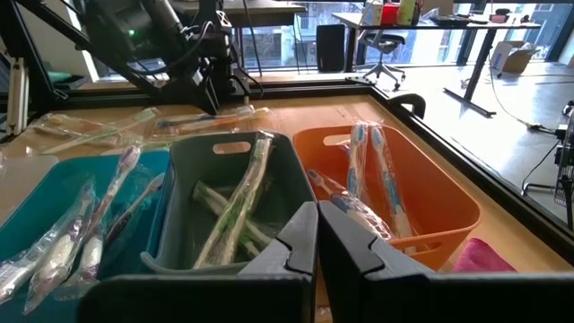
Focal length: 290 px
Which has the lower depth value, point [499, 149] or point [535, 40]?
Answer: Point [499, 149]
Which has the lower depth value, point [534, 159] or point [112, 168]?
Answer: Point [112, 168]
What depth would a depth sensor at the camera report for point [15, 218]?
Answer: Roughly 0.26 meters
